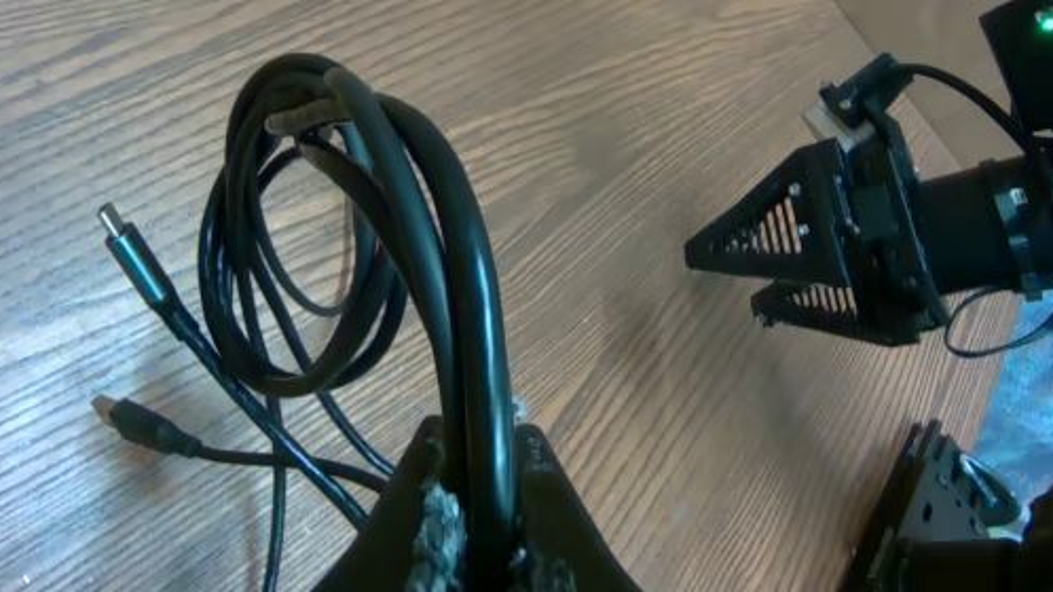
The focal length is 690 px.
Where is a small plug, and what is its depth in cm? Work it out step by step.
Pixel: (146, 430)
Endpoints: (92, 402), (196, 454)
Size in the image = √((196 − 92)² + (454 − 402)²) = 116 px
True size ≈ 4.5 cm
Depth = focal length × true size / size in the image = 690 × 4.5 / 116 = 26.8 cm
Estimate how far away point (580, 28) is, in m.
0.537
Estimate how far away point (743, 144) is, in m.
0.582
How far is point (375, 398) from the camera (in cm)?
32.8
